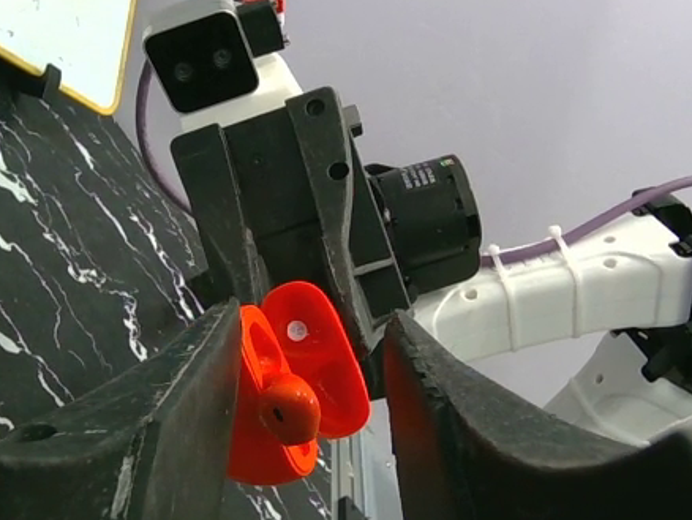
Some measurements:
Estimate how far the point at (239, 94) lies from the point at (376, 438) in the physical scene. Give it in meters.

0.673 m

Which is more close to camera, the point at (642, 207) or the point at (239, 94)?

the point at (239, 94)

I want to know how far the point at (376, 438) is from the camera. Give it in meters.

0.861 m

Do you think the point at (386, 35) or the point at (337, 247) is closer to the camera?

the point at (337, 247)

